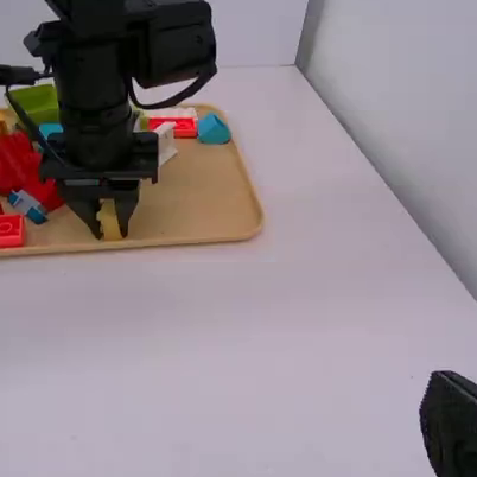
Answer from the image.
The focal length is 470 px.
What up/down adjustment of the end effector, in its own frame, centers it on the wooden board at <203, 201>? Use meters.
down by 0.130 meters
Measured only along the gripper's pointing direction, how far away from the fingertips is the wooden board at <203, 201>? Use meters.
0.423 meters
